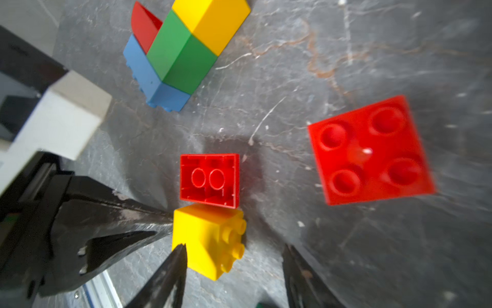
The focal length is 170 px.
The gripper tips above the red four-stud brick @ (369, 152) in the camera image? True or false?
False
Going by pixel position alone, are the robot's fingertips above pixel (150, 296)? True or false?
True
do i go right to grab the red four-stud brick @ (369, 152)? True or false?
True
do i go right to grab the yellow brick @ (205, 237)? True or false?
False
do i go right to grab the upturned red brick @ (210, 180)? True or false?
False
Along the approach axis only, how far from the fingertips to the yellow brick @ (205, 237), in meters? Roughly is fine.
0.01 meters
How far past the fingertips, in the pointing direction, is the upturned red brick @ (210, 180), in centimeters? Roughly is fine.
3 centimeters
